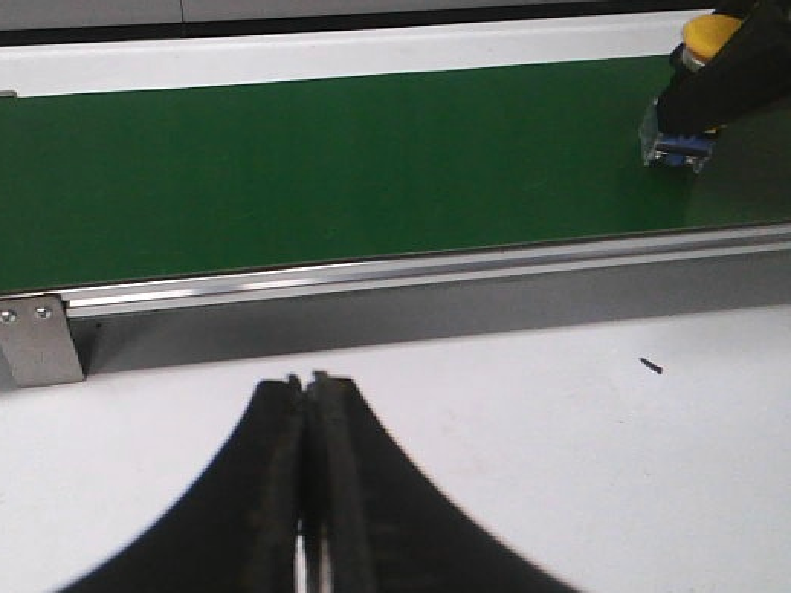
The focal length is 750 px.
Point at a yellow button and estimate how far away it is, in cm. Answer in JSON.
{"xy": [707, 34], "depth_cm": 37.3}
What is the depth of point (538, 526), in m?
0.341
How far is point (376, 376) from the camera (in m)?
0.393
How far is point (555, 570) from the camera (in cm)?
32.9
